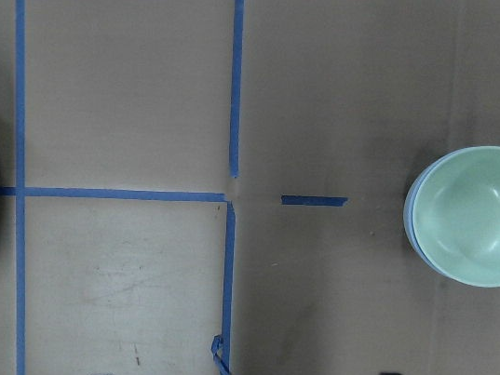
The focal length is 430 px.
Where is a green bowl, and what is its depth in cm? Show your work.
Pixel: (461, 206)
Endpoints: (460, 150), (460, 281)
Span in the image = 281 − 150 = 131 px
Physical span ≈ 13.1 cm
Depth = focal length × physical span ÷ span in the image = 430 × 13.1 ÷ 131 = 43.0 cm
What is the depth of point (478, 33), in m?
0.464
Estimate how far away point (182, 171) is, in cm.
48.3
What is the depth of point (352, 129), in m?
0.476
